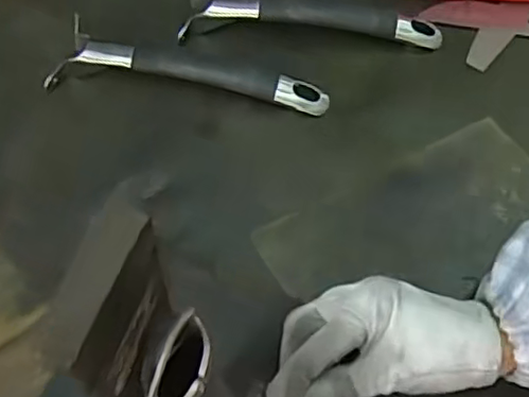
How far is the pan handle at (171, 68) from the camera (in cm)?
50.1
